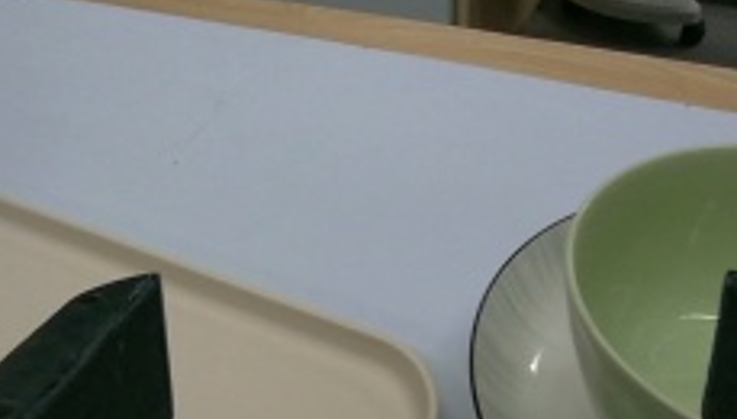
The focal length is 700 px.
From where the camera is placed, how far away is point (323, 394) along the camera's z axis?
237 mm

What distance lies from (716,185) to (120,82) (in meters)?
0.36

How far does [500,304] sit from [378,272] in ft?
0.23

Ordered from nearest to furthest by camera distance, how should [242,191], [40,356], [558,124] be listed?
[40,356] < [242,191] < [558,124]

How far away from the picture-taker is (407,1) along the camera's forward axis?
1.53 meters

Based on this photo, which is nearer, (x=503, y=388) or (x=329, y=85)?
(x=503, y=388)

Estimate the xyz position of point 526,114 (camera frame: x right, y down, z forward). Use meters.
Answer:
(0.085, -0.051, 0.383)

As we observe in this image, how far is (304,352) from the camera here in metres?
0.25

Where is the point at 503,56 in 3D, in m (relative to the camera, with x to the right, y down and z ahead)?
(0.091, -0.102, 0.480)

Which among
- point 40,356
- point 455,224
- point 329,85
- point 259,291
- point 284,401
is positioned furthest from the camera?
point 329,85

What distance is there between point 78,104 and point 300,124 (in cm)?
14.4

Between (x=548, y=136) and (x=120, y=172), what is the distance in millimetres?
221

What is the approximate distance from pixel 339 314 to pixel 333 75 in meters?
0.20

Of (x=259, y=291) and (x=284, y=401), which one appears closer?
(x=284, y=401)

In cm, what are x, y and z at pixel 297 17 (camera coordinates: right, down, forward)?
(-5.4, -14.7, 55.5)

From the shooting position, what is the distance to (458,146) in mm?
360

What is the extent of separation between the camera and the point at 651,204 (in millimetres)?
214

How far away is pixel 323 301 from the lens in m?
0.28

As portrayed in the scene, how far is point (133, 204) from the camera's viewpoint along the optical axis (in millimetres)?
340

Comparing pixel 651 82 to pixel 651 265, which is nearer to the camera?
pixel 651 265

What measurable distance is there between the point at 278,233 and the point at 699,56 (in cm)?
161.4

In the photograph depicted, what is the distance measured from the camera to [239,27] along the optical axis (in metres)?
0.51

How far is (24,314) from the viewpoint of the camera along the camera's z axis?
0.28 metres
